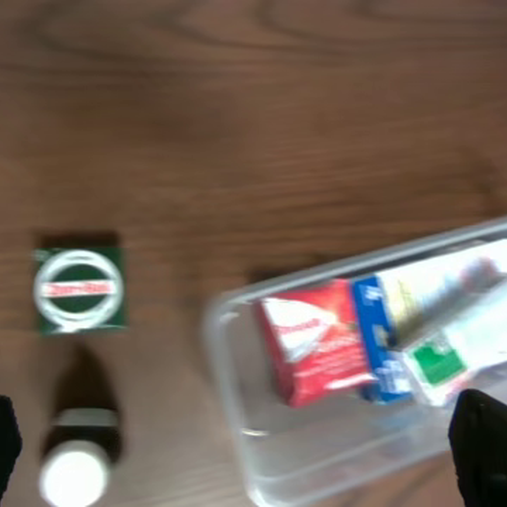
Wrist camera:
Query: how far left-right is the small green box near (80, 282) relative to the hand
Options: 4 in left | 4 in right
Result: 4 in left
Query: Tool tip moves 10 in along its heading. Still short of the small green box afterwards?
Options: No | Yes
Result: No
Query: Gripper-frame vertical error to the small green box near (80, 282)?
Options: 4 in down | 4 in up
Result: 4 in down
